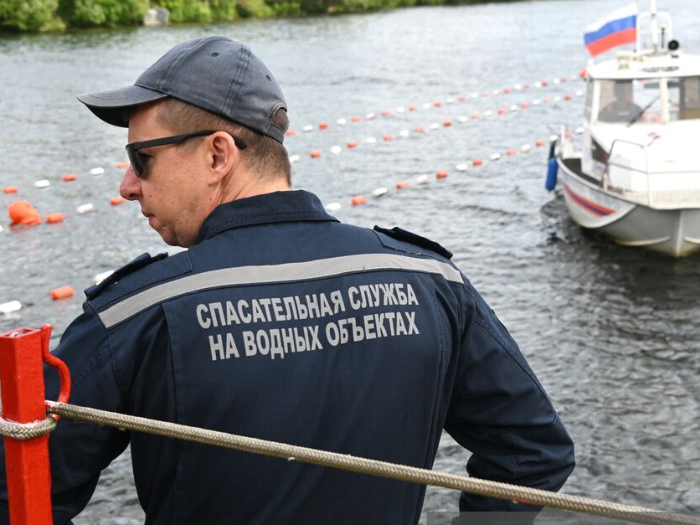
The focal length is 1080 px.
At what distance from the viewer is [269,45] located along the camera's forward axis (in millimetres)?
56897

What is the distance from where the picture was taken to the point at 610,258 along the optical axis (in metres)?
16.3

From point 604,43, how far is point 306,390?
1691 centimetres

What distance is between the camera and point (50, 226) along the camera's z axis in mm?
19118

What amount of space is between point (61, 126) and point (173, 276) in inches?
1137

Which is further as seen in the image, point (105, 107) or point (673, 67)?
point (673, 67)

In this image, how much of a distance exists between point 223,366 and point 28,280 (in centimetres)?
1416

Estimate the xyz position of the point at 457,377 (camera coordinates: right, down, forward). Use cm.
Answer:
(26, 28, 265)

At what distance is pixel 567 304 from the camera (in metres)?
14.4

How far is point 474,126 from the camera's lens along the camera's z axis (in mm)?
29701

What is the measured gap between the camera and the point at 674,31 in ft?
222

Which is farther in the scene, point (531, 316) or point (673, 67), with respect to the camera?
point (673, 67)

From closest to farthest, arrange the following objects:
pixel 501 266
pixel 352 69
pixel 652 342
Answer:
pixel 652 342 < pixel 501 266 < pixel 352 69

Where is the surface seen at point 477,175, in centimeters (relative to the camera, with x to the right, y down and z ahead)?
(274, -187, 2318)

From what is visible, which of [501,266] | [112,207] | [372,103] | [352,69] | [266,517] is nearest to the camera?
[266,517]

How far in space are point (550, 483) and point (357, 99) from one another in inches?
1291

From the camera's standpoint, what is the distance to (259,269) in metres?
2.40

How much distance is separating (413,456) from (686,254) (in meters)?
14.4

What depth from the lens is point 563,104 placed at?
34.1m

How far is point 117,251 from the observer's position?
58.0 ft

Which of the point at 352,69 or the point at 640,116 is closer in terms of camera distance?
the point at 640,116

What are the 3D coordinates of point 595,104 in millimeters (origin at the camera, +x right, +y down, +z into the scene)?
(4052, -2612, 17750)

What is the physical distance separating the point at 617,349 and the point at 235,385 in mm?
10778
